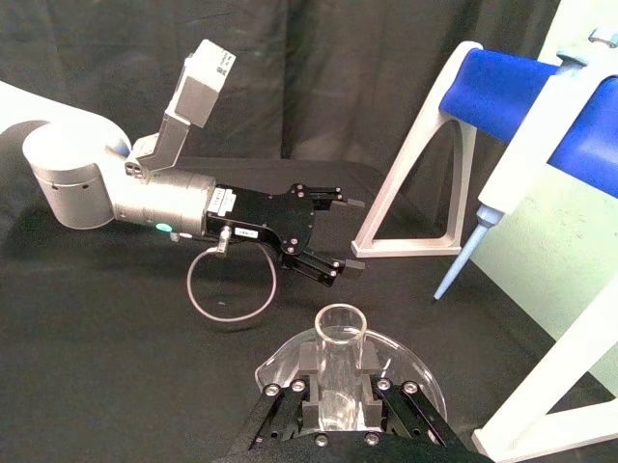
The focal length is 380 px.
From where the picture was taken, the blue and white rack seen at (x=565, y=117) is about twenty-seven centimetres away.
